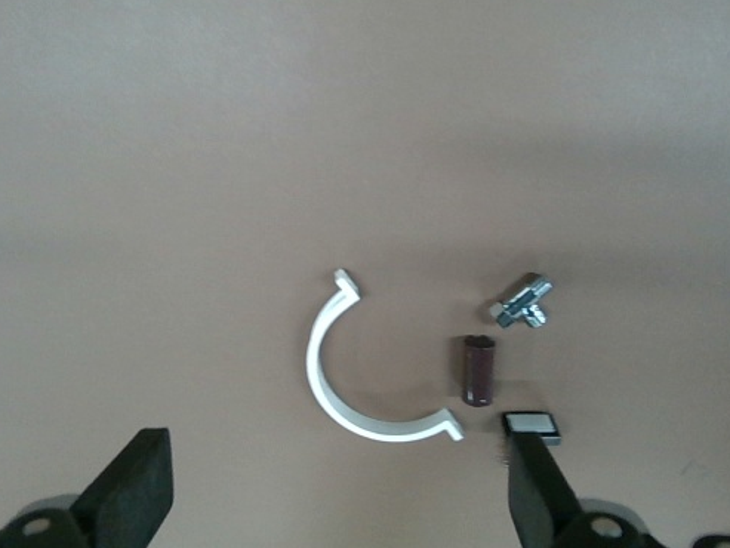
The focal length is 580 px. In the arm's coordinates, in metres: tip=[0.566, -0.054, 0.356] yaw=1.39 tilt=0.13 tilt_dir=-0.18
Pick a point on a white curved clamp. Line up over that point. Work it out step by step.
White curved clamp: pixel (439, 424)
Going straight down, the gripper lands at: (364, 226)
Offset right in the image ≈ 0.066 m
Offset up in the image ≈ -0.191 m
Image right, in the arm's axes = (cos(yaw), sin(yaw)) = (cos(1.39), sin(1.39)) = (0.180, 0.984)
Image up, in the arm's axes = (-sin(yaw), cos(yaw)) = (-0.984, 0.180)
Move = offset right × image right + offset up × image up = 0.066 × (0.180, 0.984) + (-0.191) × (-0.984, 0.180) = (0.200, 0.031) m
New position = tip + move = (0.566, -0.054) + (0.200, 0.031) = (0.766, -0.023) m
Length of the move = √(0.200² + 0.031²) = 0.202 m
Lined up before the move (within 0.02 m)? 0.202 ≥ 0.02, so no
